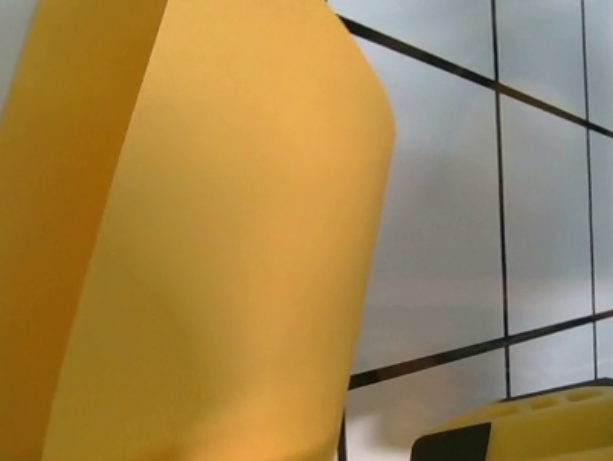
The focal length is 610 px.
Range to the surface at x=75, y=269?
11.3 centimetres, roughly.
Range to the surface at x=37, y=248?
Depth: 10.9 centimetres.
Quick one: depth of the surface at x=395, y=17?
Approximately 19.3 centimetres.
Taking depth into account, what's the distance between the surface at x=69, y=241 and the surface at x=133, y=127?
Close to 2.5 centimetres.
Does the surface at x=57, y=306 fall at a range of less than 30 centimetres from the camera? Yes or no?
yes
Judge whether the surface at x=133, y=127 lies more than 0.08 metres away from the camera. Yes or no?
yes
